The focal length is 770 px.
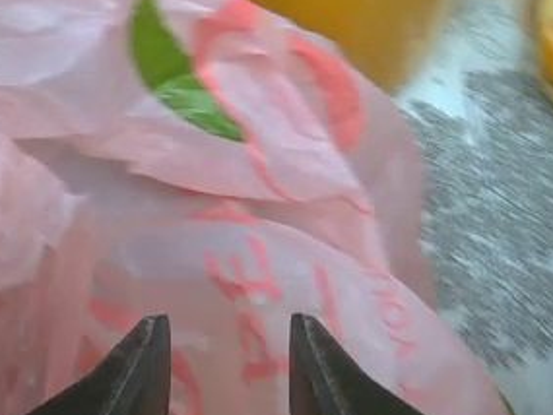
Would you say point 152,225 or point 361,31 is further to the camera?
point 361,31

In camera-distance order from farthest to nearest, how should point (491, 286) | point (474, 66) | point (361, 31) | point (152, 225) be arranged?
point (474, 66)
point (491, 286)
point (361, 31)
point (152, 225)

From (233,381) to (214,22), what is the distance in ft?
0.272

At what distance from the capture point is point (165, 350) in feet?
0.430

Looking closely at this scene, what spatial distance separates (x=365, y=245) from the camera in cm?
18.6

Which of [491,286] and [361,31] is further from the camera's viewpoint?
[491,286]

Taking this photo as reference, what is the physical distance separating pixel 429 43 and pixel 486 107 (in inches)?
1.48

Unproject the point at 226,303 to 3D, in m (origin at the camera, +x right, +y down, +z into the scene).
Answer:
(-0.011, 0.021, 0.168)

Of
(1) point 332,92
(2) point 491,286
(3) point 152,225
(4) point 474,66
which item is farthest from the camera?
(4) point 474,66

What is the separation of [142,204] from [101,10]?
0.044 meters

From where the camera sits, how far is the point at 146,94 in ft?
0.560

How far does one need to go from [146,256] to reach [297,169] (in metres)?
0.041

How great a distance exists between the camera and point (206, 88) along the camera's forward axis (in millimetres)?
177

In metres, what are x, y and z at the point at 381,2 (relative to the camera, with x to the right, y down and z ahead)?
(0.034, -0.067, 0.255)

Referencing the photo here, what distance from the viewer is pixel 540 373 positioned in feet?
0.973

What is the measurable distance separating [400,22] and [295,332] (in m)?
0.170

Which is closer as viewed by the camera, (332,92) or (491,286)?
(332,92)

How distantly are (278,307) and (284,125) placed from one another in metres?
0.044

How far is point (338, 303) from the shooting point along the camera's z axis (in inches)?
6.94

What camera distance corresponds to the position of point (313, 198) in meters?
0.179

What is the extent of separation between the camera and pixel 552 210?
1.045 feet

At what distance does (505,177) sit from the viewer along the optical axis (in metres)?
0.325

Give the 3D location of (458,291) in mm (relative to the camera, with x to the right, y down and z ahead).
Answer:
(73, 34, 310)
